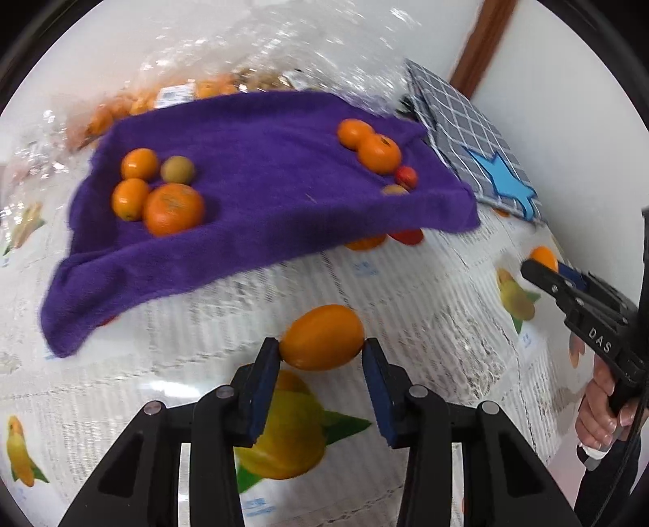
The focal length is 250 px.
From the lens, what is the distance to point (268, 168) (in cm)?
20.1

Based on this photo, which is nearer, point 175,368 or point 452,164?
point 175,368

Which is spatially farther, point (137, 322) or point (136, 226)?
point (136, 226)

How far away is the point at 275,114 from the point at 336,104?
0.080 meters

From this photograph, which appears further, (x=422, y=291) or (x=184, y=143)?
(x=184, y=143)

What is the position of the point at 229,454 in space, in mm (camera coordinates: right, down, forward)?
(-25, 47, 53)

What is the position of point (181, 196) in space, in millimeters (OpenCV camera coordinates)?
(-88, -54, 134)

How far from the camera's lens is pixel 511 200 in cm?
25.9

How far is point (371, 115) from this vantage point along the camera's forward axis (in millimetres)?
260

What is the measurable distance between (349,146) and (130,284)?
0.234 meters

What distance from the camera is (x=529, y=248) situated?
253mm

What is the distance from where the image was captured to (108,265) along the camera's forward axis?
0.331ft

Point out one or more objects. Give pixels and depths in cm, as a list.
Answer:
- oval orange kumquat (323, 337): 11.0 cm
- purple towel (260, 162): 20.3 cm

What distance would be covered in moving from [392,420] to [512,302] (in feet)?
0.695

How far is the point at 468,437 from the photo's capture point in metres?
0.061

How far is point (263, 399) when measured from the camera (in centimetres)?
8.1

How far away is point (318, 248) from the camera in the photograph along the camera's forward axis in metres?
0.171

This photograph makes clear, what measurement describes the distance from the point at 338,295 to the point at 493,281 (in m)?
0.163
